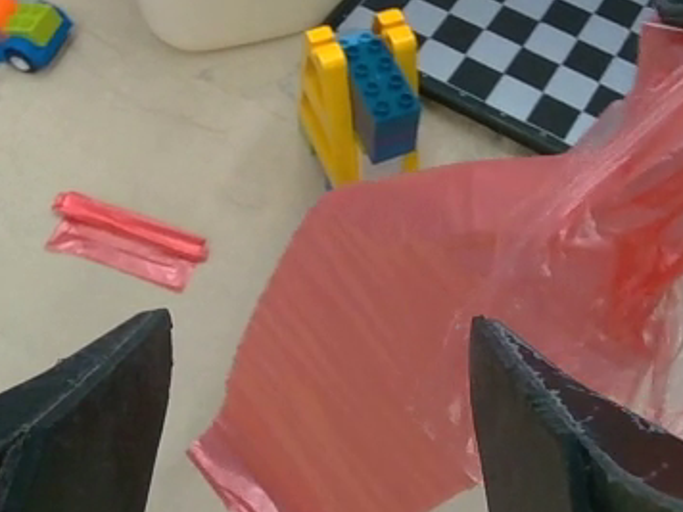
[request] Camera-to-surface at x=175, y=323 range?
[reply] 54.0 cm.
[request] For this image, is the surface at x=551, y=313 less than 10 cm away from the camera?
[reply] No.
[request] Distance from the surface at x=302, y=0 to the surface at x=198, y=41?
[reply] 9.5 cm.
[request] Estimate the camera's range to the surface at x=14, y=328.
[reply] 53.8 cm.
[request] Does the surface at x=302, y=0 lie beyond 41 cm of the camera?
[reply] Yes.
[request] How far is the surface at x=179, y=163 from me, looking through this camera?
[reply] 60.0 cm.
